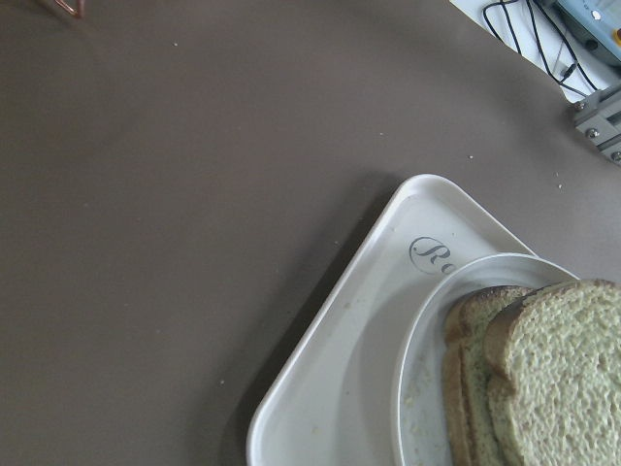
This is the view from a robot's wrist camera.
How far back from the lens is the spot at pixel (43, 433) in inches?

around 6.7 inches

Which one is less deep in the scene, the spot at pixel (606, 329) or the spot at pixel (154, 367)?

the spot at pixel (154, 367)

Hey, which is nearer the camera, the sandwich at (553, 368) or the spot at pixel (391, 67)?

the sandwich at (553, 368)

